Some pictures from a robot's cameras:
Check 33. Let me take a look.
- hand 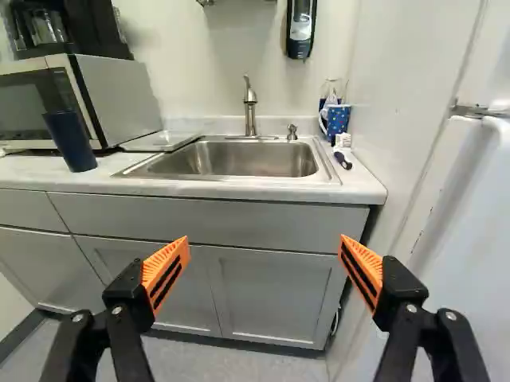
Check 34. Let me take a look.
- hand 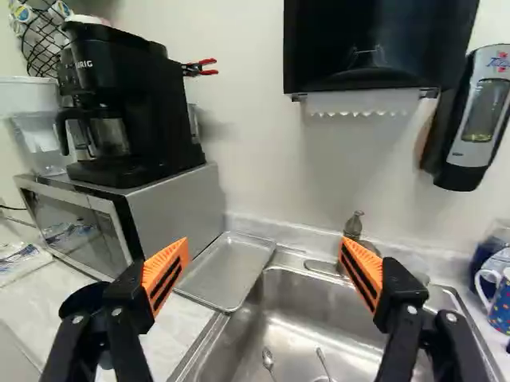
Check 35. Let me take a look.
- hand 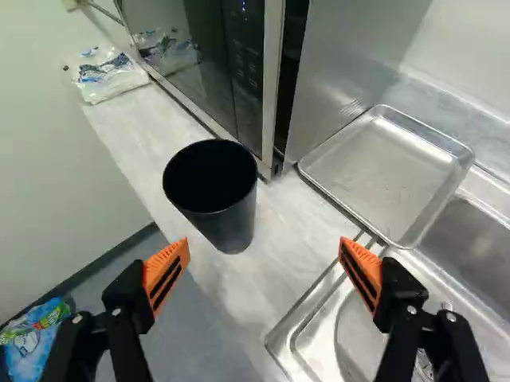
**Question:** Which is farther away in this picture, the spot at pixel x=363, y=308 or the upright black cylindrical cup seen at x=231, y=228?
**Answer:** The spot at pixel x=363, y=308.

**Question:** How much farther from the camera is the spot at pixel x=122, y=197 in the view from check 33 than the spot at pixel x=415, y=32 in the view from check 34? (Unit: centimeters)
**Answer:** 25.2 cm.

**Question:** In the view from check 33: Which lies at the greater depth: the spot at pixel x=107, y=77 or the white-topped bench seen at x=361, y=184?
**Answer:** The spot at pixel x=107, y=77.

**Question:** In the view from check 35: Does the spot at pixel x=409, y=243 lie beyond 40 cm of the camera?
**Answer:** No.

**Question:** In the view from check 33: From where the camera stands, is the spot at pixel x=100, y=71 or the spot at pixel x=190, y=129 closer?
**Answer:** The spot at pixel x=100, y=71.

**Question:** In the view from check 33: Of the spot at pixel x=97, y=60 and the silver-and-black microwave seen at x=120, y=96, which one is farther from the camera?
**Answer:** The silver-and-black microwave seen at x=120, y=96.

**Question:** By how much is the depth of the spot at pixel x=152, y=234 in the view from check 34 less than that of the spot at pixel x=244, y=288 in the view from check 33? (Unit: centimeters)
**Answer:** 19.0 cm.

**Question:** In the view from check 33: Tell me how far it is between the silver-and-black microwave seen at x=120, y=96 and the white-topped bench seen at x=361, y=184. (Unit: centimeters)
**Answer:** 91.9 cm.

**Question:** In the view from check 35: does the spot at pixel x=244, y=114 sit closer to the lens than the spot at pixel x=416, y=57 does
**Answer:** Yes.

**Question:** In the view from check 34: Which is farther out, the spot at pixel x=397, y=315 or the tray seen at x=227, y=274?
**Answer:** The tray seen at x=227, y=274.

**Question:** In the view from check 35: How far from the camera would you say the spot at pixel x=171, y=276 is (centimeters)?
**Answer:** 15.0 cm.

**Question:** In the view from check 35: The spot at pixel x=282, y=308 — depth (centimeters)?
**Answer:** 27.2 cm.

